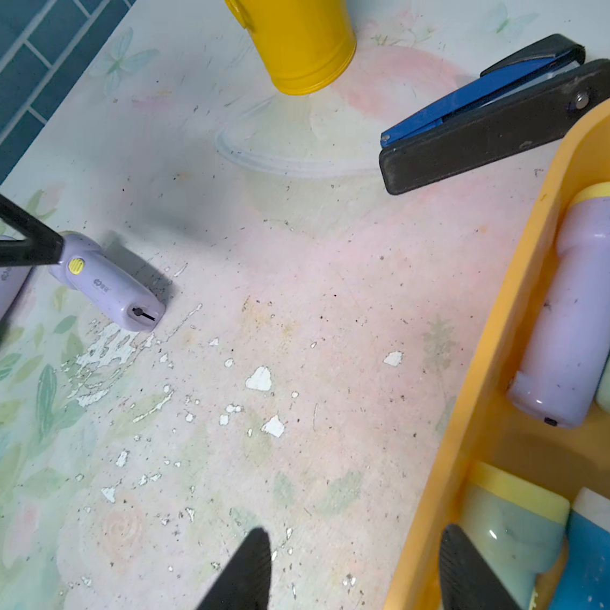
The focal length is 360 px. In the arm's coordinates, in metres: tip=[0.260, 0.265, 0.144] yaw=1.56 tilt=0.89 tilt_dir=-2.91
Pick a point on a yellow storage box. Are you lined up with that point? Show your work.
Yellow storage box: at (605, 140)
Going straight down, the gripper lands at: (412, 515)
Gap right in the image ≈ 0.117 m
Gap up in the image ≈ 0.167 m
Image right, in the arm's axes = (cos(yaw), sin(yaw)) = (cos(1.56), sin(1.56)) = (0.011, 1.000)
Image up, in the arm's axes = (-sin(yaw), cos(yaw)) = (-1.000, 0.011)
Move = gap right × image right + gap up × image up = 0.117 × (0.011, 1.000) + 0.167 × (-1.000, 0.011) = (-0.166, 0.119) m
Goal = tip + move = (0.260, 0.265) + (-0.166, 0.119) = (0.094, 0.384) m
Distance to move = √((-0.166)² + 0.119²) = 0.204 m
Lined up (within 0.02 m)? 0.204 ≥ 0.02, so no
